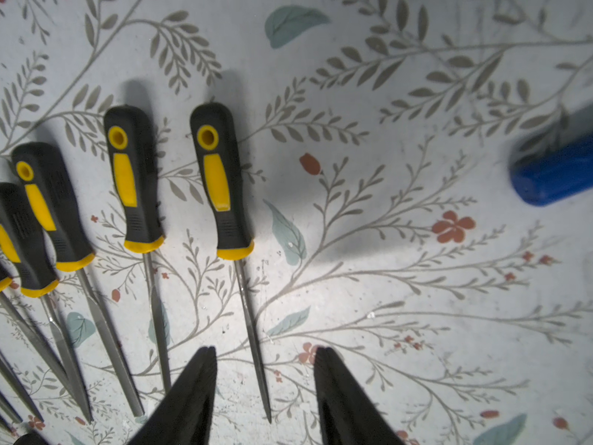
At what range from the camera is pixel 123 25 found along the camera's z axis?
0.093 metres

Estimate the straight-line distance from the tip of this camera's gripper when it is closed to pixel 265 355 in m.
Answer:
0.055

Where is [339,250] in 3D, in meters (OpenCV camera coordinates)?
(0.019, 0.012, 0.120)

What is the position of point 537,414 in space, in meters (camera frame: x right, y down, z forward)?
(0.120, 0.090, 0.143)

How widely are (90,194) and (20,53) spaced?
0.064m

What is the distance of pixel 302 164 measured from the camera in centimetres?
10.8

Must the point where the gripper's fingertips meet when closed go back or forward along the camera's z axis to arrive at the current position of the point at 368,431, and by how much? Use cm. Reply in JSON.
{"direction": "back", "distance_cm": 3.5}

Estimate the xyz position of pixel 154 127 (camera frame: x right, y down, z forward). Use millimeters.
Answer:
(-65, -40, 107)

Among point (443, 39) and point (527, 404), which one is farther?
point (527, 404)

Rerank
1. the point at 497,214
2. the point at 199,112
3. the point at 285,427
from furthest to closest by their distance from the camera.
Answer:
the point at 285,427 > the point at 497,214 > the point at 199,112

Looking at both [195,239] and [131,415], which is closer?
[195,239]

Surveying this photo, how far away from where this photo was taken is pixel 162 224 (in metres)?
0.122

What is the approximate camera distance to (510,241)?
0.375 feet

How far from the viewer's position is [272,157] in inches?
4.26

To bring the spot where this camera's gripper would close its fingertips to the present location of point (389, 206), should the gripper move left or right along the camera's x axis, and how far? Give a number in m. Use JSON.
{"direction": "right", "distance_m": 0.050}

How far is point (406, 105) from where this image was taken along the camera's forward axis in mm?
99

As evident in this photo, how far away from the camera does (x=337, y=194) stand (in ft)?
0.366

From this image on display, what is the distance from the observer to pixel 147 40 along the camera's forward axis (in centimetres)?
9.5

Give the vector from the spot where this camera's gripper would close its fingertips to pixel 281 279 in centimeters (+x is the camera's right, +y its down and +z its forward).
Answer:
(0.3, -2.2, 3.2)

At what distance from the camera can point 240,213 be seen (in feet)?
0.352

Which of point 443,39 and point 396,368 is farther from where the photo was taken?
point 396,368

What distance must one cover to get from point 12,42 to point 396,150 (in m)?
0.175

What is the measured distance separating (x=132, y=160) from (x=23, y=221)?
8.1 cm

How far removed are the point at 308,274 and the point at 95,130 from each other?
0.122m

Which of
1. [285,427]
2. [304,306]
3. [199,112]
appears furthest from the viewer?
[285,427]
